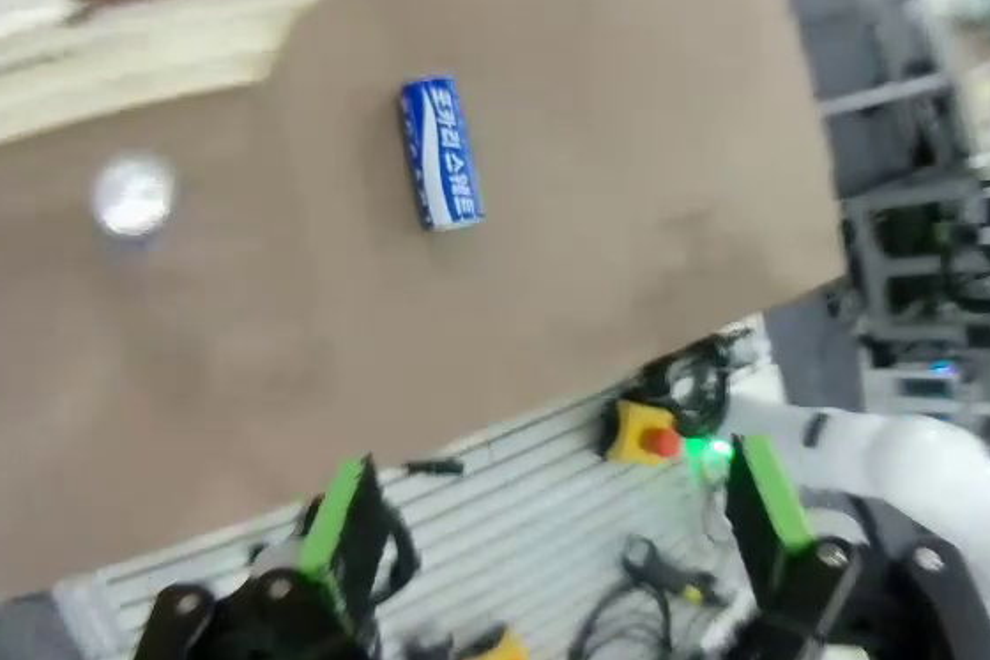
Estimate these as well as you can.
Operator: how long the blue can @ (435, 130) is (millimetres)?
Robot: 134
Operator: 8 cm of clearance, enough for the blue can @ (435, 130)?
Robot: Yes
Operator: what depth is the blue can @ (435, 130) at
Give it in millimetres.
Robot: 537
